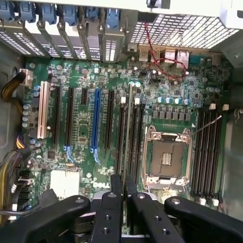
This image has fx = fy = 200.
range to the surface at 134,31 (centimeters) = 24
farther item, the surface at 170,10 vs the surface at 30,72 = surface at 30,72
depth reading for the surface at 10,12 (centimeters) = 18
